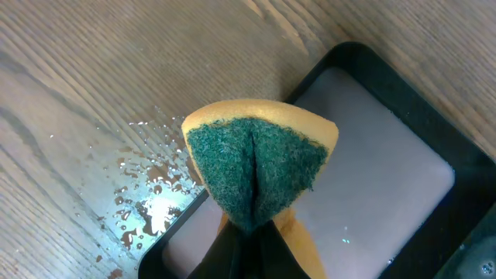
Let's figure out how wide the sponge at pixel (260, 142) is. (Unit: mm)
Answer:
Around 45 mm
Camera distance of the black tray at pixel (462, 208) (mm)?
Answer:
Around 220 mm
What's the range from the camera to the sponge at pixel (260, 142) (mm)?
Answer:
Around 83 mm
